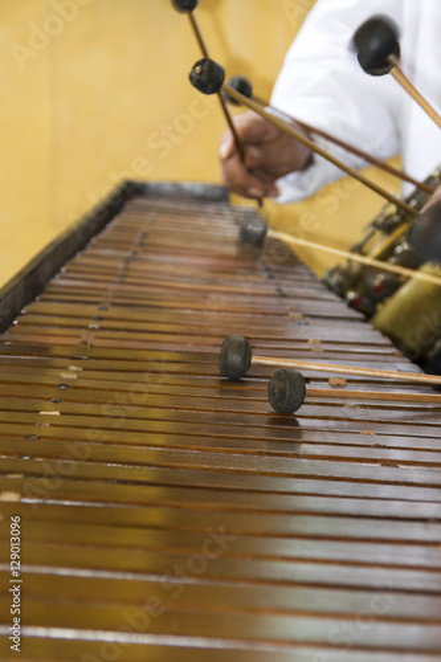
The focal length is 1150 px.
distance from camera to the thin wooden mallet shaft near (315, 148):
114.2 cm
depth at the black mallet head near (376, 45):
101.1 cm
more remote of the surface at (325, 389) and the surface at (425, 54):
The surface at (425, 54)
farther item, the mallet near (310, 129) vs the surface at (28, 514):
The mallet near (310, 129)
the surface at (105, 499) camera depth:
83.0 cm
the thin wooden mallet shaft near (315, 148) → the black mallet head near (376, 45) length:
15.4 cm
